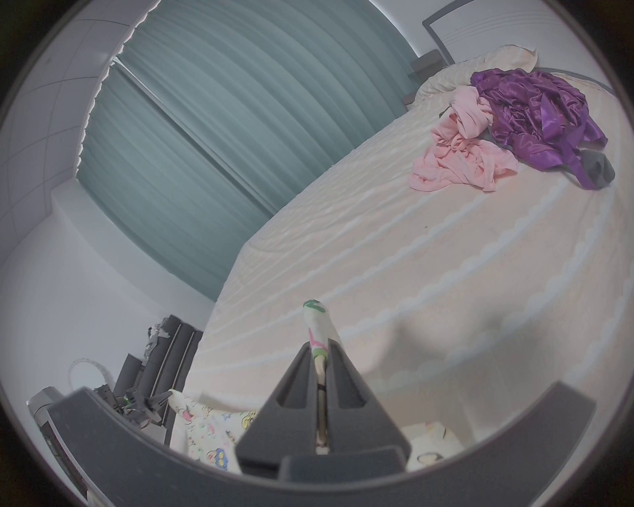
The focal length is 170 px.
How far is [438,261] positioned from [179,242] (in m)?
2.219

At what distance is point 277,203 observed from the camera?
4.640 ft

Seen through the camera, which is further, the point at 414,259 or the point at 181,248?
the point at 181,248

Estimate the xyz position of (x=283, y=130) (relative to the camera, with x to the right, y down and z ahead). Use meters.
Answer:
(-0.246, -0.901, 1.077)

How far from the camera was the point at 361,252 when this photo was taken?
11.62 inches

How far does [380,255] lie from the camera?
25.6 centimetres

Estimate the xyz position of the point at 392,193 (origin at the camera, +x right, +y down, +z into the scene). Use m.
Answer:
(0.164, -0.130, 0.340)

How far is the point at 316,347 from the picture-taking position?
0.080 meters

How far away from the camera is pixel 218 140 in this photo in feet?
3.444

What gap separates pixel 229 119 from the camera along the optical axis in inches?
38.38

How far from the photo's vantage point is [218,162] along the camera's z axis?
1153mm

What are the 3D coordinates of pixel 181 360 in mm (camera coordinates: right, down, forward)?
(-1429, 1121, 1323)

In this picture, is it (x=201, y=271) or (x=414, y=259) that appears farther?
(x=201, y=271)

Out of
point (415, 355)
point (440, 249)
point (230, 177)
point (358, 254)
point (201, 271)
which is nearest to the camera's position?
point (415, 355)

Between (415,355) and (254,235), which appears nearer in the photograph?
(415,355)

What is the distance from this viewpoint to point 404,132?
1.779ft

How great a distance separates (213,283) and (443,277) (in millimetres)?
2412

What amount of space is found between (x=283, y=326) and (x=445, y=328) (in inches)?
10.47

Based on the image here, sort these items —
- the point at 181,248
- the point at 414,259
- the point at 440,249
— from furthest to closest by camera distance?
the point at 181,248
the point at 414,259
the point at 440,249

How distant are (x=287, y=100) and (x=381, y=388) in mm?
1487

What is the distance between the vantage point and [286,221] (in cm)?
81.4

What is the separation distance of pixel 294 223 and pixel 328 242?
337 millimetres

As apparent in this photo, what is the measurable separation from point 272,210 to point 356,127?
956mm
